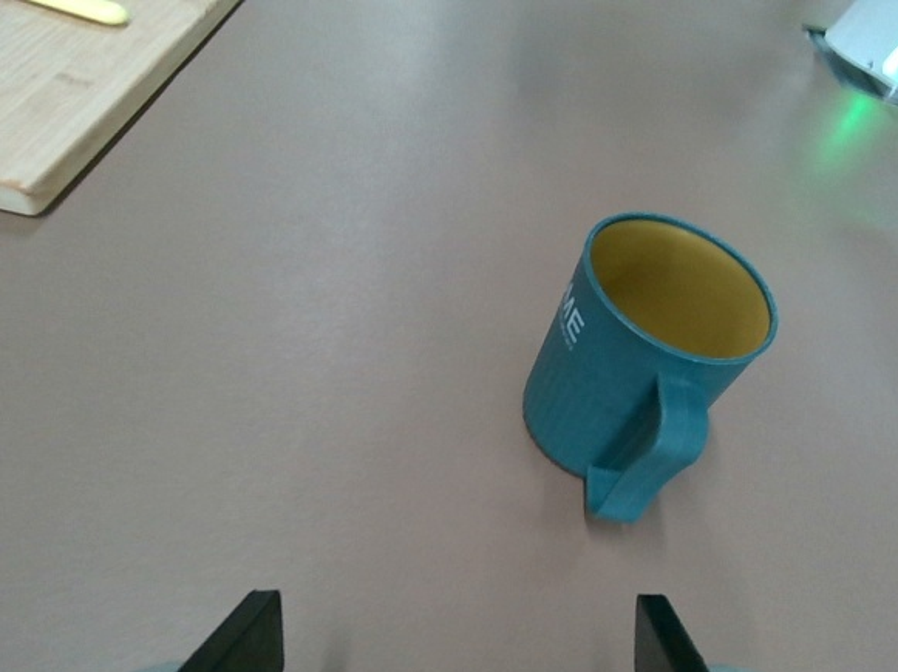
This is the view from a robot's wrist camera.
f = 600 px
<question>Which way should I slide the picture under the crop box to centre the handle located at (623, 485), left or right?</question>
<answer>left</answer>
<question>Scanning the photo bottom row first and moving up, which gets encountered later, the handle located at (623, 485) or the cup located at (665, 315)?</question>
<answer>the cup</answer>
